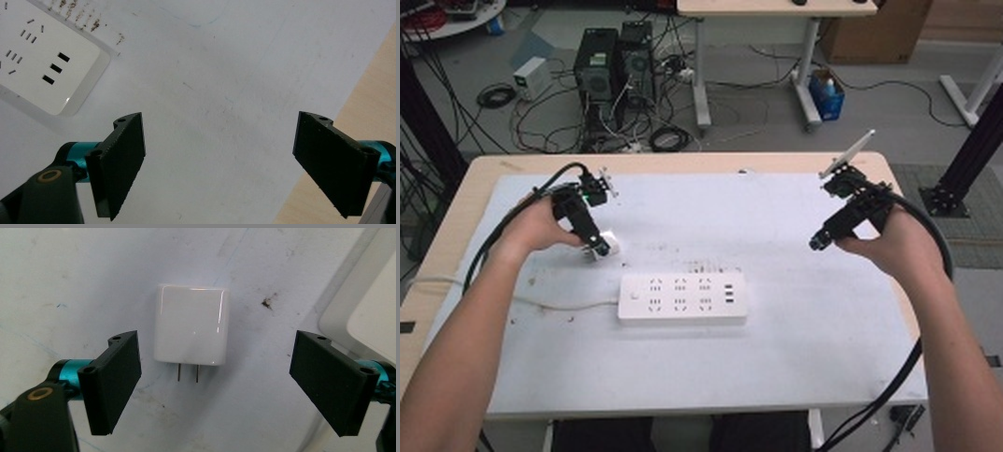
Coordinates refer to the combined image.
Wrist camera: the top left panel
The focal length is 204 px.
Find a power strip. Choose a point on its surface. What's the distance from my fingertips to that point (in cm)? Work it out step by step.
Where the fingertips would meet: pixel (213, 123), depth ~ 11.2 cm
Power strip: pixel (42, 65), depth ~ 20.7 cm
Ahead = object depth - fingertip depth = 20.7 - 11.2 = 9.5 cm
Right of the fingertips ~ -16.8 cm
Down from the fingertips ~ -5.4 cm
Total distance = sqrt(ahead**2 + right**2 + down**2) = sqrt(9.5**2 + (-16.8)**2 + (-5.4)**2) = 20.0 cm
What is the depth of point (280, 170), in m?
0.249
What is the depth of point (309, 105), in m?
0.251
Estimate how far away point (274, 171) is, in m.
0.248
